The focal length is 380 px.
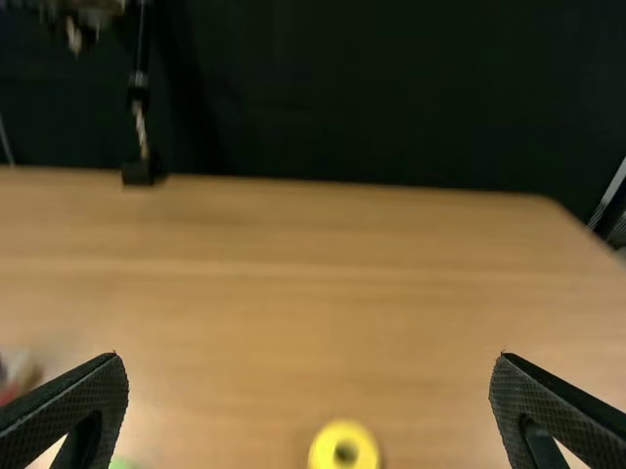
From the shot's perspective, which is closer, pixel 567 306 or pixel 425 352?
pixel 425 352

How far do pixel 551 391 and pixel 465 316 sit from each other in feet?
1.18

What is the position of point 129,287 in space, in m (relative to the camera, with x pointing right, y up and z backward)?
(-0.189, -0.055, -0.403)

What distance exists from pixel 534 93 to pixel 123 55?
0.72 meters

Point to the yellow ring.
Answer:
(345, 447)

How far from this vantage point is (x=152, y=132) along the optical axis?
0.72 metres

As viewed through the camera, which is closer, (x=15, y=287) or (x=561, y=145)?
(x=15, y=287)

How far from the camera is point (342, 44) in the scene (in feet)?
2.06

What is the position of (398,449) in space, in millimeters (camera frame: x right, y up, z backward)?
(69, -161, -282)

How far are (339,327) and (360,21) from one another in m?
0.50

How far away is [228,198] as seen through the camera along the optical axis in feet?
1.90

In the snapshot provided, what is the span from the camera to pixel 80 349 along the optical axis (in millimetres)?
335

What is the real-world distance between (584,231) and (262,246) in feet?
1.61

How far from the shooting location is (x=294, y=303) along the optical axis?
1.322ft

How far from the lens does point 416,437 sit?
0.955 ft

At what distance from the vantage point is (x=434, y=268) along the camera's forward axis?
47.2 cm

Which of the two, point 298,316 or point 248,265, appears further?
point 248,265

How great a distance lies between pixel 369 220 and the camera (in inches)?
21.85
